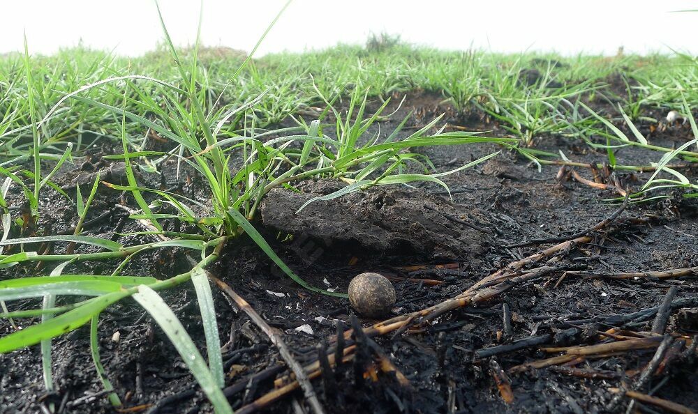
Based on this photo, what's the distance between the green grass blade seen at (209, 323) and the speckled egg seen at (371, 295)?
approximately 9.6cm

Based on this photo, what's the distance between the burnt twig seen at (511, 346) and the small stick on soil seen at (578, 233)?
approximately 15.9cm

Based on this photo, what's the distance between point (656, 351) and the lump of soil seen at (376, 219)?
approximately 18.4cm

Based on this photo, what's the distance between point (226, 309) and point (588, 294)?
approximately 22.3cm

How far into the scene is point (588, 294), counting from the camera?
approximately 32.9cm

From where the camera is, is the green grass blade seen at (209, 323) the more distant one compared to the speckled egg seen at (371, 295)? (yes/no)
no

